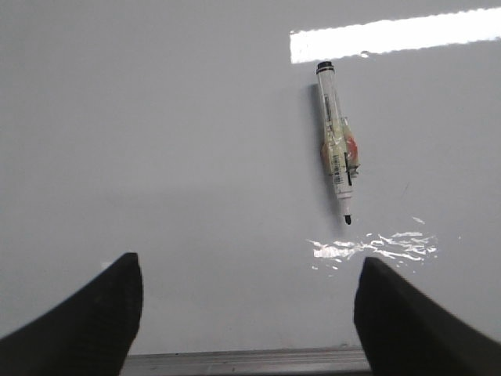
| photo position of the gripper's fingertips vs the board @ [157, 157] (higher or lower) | lower |
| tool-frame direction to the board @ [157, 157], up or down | down |
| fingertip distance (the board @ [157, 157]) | 25.9 cm |
